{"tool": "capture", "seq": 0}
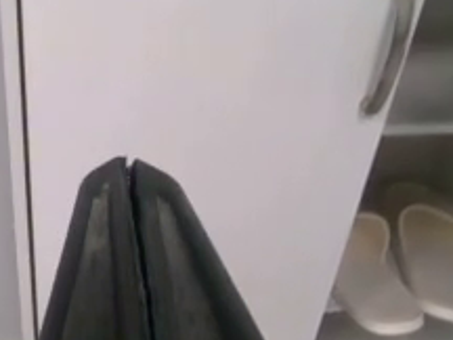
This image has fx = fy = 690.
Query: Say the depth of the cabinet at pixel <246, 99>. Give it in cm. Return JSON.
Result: {"value_cm": 48.0}
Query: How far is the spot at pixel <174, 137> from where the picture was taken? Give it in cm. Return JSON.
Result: {"value_cm": 48.2}
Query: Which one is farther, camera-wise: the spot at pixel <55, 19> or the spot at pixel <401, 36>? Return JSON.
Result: {"value": "spot at pixel <401, 36>"}
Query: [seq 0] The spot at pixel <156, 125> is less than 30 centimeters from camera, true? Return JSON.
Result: {"value": false}
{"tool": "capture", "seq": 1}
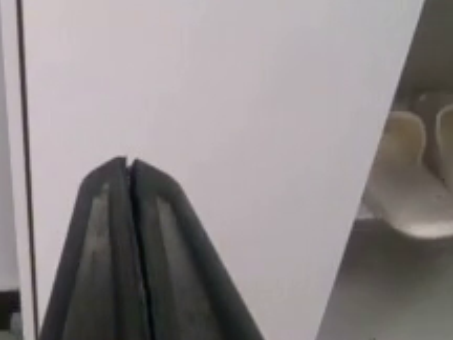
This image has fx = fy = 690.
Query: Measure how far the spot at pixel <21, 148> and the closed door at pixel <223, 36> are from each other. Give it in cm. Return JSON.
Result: {"value_cm": 15.2}
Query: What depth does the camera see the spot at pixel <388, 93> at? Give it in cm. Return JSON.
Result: {"value_cm": 50.9}
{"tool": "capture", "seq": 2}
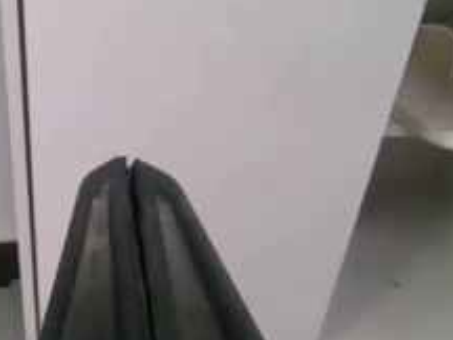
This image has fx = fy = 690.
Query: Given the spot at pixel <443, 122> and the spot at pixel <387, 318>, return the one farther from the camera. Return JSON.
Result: {"value": "spot at pixel <387, 318>"}
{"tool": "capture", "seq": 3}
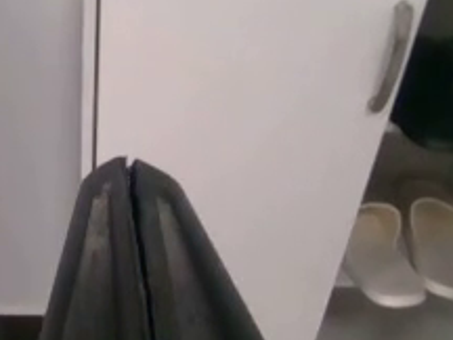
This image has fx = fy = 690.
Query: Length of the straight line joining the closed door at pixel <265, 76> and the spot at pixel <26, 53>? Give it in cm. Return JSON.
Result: {"value_cm": 38.1}
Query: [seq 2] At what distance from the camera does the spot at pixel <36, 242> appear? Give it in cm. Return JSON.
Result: {"value_cm": 51.3}
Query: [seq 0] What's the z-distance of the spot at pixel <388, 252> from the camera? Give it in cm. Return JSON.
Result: {"value_cm": 79.6}
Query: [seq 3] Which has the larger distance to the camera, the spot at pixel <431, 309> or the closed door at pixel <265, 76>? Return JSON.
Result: {"value": "spot at pixel <431, 309>"}
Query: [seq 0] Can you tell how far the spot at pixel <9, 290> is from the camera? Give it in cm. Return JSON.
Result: {"value_cm": 90.2}
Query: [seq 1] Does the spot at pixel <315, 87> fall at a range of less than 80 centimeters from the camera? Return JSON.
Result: {"value": true}
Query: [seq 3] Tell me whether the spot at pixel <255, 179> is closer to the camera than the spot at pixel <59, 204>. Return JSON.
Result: {"value": true}
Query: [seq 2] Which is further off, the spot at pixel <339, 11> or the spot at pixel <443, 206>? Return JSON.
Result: {"value": "spot at pixel <443, 206>"}
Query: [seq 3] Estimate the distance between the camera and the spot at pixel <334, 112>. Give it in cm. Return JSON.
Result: {"value_cm": 62.8}
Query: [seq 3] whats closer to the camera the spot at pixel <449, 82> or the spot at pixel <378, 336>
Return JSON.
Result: {"value": "spot at pixel <449, 82>"}
